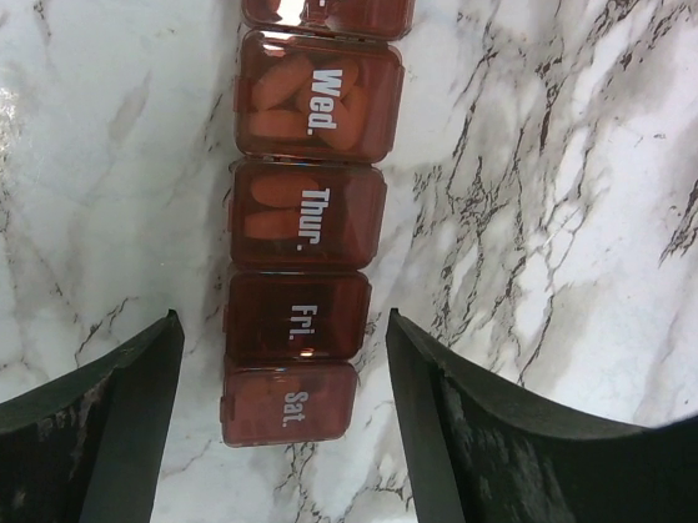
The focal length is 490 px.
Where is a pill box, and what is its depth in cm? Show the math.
Pixel: (316, 99)
Opposite edges: (236, 91), (397, 108)
Size in the image = sqrt((397 - 236)^2 + (108 - 91)^2) = 162 px
Physical size: about 4.0 cm
Depth = focal length * physical size / size in the image = 490 * 4.0 / 162 = 12.1 cm
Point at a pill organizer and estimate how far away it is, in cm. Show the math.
Pixel: (275, 405)
Opposite edges: (221, 403), (352, 404)
Size in the image = sqrt((352 - 221)^2 + (404 - 403)^2) = 131 px
Physical size: about 3.9 cm
Depth = focal length * physical size / size in the image = 490 * 3.9 / 131 = 14.6 cm
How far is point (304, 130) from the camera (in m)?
0.117
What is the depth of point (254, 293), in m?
0.129
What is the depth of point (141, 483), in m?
0.113
